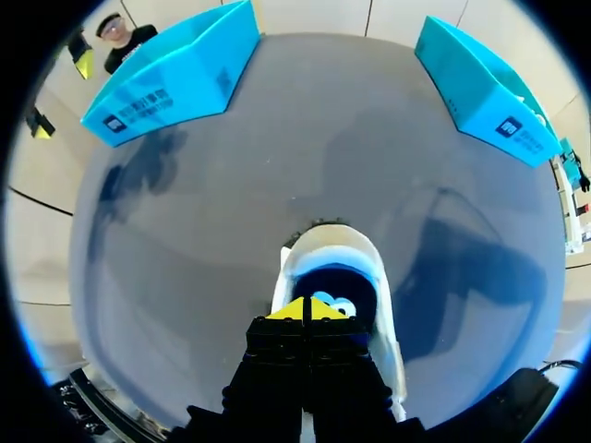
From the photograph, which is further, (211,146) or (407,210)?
(211,146)

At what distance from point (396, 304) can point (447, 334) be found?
0.345 feet

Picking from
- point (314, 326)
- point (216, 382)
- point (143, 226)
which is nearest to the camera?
point (314, 326)

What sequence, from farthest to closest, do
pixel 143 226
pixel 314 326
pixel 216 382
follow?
1. pixel 143 226
2. pixel 216 382
3. pixel 314 326

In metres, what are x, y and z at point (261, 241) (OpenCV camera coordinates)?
(-0.053, 0.016, 0.216)

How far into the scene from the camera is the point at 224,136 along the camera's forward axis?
24.7 cm

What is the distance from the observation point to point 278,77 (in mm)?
270

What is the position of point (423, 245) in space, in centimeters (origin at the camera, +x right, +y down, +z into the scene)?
(14.2, 2.3, 21.0)

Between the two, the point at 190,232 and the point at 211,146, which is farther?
the point at 211,146

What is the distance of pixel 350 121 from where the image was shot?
245 millimetres

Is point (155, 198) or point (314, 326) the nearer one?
point (314, 326)

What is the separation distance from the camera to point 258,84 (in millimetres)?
268

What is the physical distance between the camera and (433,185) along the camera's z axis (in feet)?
0.735

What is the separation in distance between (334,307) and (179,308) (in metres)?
0.216

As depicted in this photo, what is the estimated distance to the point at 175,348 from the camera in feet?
0.622

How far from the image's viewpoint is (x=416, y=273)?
204 millimetres

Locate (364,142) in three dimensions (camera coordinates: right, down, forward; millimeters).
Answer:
(76, -114, 238)

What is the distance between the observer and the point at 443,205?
218 mm

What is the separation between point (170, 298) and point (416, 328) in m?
0.324

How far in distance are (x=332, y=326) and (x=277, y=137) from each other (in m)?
0.239

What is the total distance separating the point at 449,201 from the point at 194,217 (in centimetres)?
34.8

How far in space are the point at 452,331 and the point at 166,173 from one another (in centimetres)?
48.5

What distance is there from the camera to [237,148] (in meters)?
0.242
